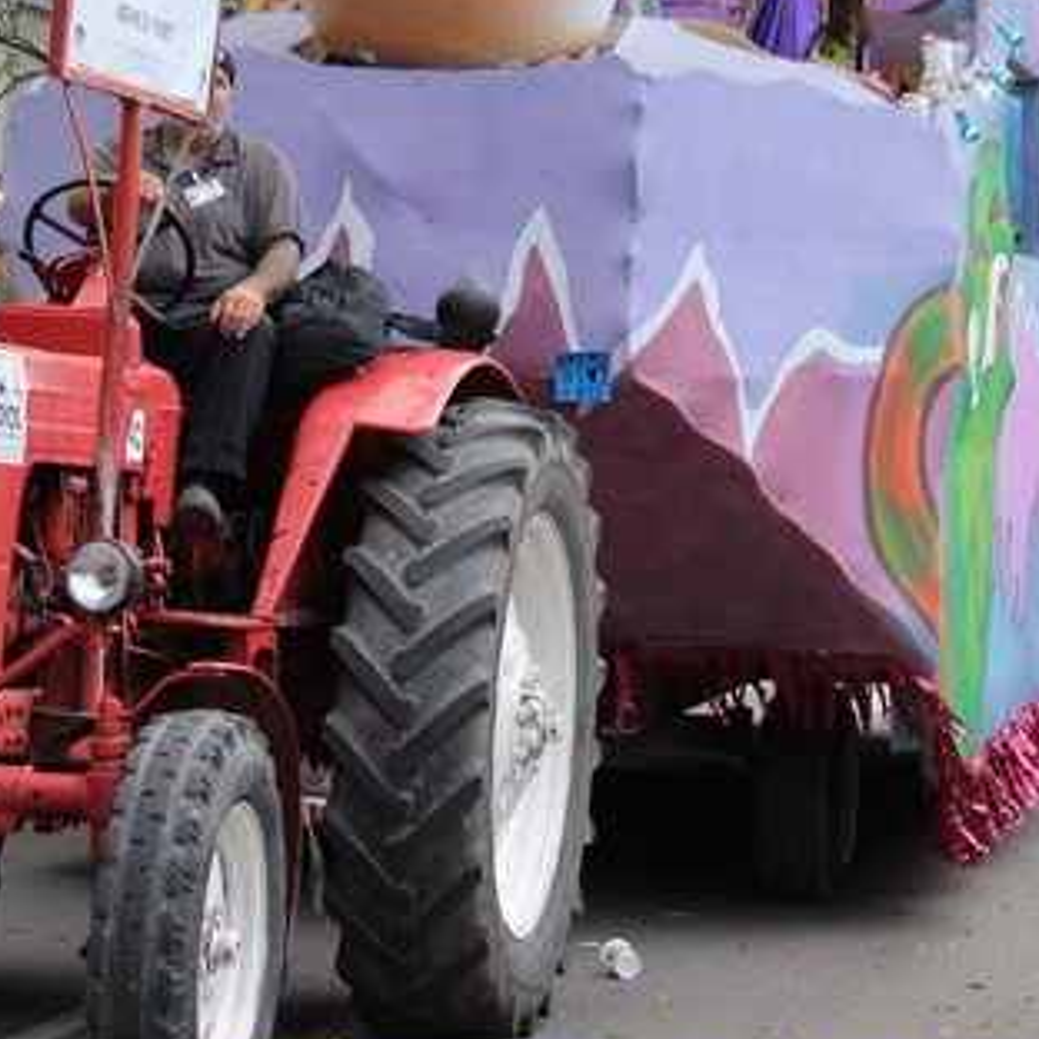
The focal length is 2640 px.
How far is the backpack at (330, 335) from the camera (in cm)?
626.6
